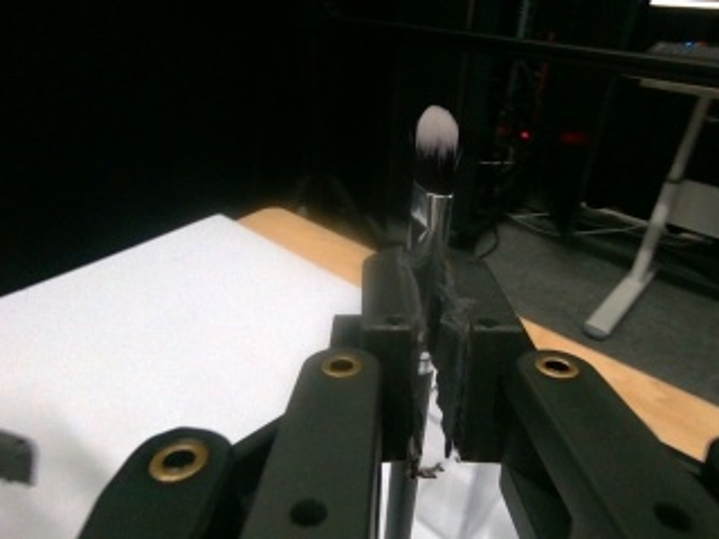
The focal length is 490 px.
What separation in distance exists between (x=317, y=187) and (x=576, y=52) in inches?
37.34

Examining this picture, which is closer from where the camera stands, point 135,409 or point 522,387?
point 522,387

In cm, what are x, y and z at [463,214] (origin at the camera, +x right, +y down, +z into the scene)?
(37.4, -19.6, 173.4)

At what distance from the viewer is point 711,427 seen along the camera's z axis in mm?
412

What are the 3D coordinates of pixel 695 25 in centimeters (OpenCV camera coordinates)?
(104.3, -75.7, 147.4)

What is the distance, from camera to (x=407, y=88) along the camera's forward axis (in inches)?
54.68

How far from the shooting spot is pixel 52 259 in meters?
1.11

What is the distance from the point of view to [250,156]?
58.93 inches

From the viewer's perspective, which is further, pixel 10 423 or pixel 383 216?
pixel 383 216

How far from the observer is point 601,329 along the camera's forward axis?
1.45 metres

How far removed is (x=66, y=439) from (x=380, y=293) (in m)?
0.38

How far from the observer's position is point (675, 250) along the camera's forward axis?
188.2 cm

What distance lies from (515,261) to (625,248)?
1.599 feet

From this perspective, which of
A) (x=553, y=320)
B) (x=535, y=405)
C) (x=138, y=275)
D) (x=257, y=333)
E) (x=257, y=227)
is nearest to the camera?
(x=535, y=405)

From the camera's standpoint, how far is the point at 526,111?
1971mm

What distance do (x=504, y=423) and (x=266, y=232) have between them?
0.64 meters

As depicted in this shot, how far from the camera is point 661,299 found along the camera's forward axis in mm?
1630
